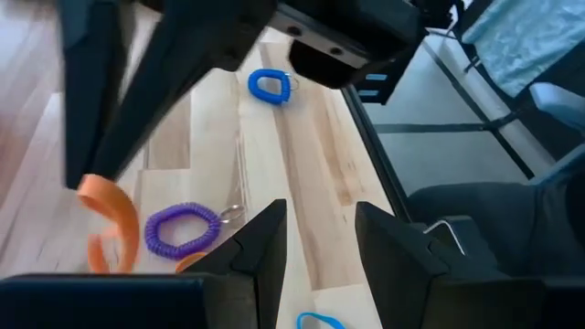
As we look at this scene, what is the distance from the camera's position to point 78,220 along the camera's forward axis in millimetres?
222

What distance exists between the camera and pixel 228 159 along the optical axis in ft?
0.929

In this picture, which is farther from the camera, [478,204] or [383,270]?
[478,204]

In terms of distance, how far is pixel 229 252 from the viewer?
6.8 cm

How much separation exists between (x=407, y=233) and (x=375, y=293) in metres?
0.024

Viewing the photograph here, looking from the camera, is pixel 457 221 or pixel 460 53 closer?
pixel 457 221

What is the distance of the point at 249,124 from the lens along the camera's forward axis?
316 mm

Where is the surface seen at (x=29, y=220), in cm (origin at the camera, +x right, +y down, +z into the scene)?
(-19.5, 4.0, 21.5)

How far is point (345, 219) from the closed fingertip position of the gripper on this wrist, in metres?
0.163

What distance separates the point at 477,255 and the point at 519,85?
2309 mm

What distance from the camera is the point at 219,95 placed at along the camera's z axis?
1.100 ft

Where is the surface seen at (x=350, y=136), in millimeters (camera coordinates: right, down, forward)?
(63, -34, 333)

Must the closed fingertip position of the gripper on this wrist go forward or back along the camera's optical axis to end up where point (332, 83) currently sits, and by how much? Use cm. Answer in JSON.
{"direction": "forward", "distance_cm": 4.4}

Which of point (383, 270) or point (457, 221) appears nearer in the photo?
point (383, 270)

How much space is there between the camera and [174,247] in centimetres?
22.0

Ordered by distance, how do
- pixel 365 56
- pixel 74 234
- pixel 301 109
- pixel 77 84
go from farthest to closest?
pixel 301 109
pixel 74 234
pixel 365 56
pixel 77 84

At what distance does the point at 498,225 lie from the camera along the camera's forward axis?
558 mm

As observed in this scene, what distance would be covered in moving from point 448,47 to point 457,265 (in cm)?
303.1

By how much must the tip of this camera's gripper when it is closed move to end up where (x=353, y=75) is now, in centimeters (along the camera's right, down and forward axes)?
(1.9, -6.4, 3.4)

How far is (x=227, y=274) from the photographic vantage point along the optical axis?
2.31 inches

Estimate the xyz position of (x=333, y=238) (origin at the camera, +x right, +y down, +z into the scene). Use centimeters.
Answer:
(3.3, 6.1, 25.2)

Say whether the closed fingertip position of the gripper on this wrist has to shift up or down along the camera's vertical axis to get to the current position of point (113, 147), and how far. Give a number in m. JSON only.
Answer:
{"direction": "up", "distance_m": 0.025}

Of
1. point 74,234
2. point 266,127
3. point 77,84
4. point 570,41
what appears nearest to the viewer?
point 77,84

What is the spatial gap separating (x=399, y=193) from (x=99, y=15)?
0.277m

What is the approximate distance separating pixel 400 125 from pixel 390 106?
174 millimetres

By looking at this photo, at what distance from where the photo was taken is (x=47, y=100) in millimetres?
286
